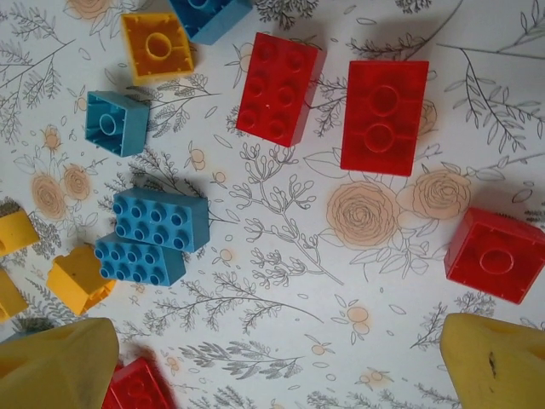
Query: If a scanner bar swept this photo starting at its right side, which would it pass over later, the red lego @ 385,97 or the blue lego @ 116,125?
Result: The blue lego
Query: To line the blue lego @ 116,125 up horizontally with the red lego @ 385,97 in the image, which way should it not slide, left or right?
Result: Left
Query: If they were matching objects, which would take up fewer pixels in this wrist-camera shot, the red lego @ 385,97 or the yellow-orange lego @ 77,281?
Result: The yellow-orange lego
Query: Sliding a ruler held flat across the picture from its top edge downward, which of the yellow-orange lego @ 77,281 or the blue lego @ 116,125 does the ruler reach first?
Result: The blue lego
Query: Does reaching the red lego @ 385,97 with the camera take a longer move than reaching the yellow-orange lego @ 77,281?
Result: No
